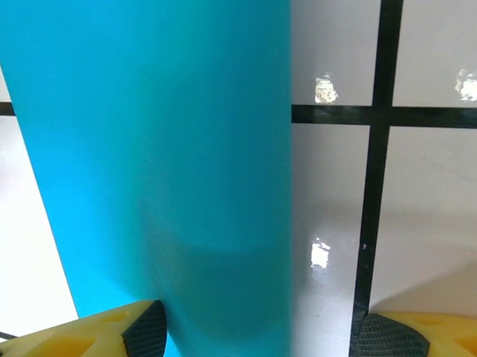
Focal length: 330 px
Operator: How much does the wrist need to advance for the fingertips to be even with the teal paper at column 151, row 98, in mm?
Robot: approximately 5 mm
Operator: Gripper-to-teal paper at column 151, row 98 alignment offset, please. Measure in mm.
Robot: left by 27 mm; up by 59 mm
